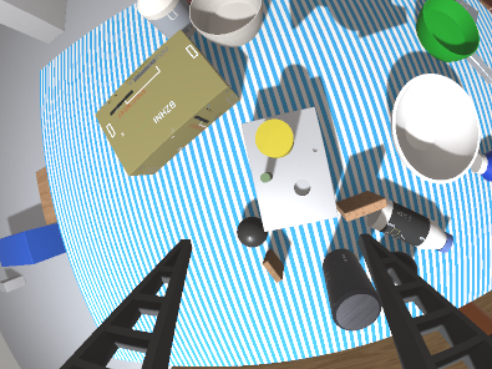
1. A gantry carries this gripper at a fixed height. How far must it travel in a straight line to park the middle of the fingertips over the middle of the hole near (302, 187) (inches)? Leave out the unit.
0.7
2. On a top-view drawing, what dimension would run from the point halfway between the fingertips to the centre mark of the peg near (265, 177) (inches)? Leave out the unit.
1.3
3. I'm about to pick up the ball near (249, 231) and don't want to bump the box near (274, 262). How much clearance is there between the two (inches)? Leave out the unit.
0.7
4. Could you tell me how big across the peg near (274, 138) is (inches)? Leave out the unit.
1.5
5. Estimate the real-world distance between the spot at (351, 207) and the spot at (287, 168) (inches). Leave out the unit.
3.5
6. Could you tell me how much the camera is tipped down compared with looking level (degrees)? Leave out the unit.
78
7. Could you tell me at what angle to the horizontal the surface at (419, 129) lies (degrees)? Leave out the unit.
0
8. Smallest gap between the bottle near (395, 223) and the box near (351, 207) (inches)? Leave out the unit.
0.3
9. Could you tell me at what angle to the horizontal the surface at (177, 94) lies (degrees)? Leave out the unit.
0
